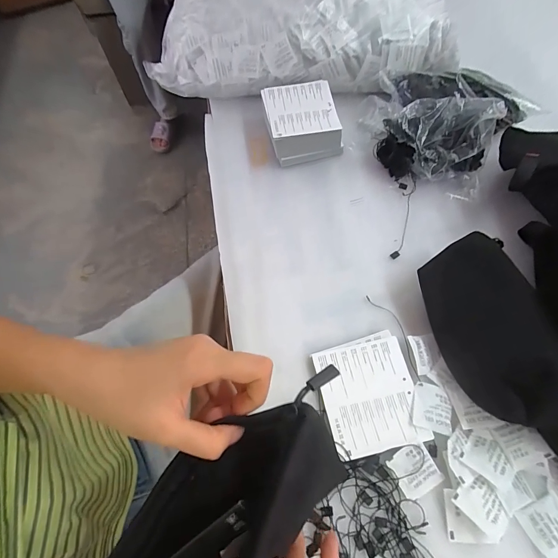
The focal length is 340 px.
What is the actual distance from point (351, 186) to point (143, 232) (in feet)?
3.731

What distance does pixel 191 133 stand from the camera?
152.5cm

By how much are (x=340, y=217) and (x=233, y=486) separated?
0.321m

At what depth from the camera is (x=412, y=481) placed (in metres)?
0.306

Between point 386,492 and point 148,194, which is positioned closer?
point 386,492

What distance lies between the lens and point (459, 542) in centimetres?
29.1

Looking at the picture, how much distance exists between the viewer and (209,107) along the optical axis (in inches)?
21.82

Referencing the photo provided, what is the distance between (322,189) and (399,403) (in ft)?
0.915

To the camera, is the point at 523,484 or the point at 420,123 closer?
the point at 523,484

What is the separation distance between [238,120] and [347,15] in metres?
0.207

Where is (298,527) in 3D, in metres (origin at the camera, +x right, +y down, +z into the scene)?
(0.013, 0.165, 0.229)

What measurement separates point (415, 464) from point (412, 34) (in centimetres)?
52.6

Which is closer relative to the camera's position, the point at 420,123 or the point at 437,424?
the point at 437,424

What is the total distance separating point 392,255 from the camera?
41.4 cm

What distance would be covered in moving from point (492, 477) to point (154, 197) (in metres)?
1.500

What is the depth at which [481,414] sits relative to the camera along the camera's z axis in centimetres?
32.4

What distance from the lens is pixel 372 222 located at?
0.434m

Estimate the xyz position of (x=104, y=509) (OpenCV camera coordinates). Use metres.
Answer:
(-0.153, 0.201, 0.300)

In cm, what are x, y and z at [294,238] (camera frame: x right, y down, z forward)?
(2.0, -5.2, 44.6)

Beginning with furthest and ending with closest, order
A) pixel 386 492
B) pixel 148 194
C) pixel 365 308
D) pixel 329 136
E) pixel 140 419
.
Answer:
pixel 148 194 > pixel 329 136 > pixel 365 308 > pixel 386 492 > pixel 140 419

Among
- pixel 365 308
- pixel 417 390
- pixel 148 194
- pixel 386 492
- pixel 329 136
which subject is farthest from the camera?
pixel 148 194

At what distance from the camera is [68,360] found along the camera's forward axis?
0.753 feet

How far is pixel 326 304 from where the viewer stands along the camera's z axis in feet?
1.300
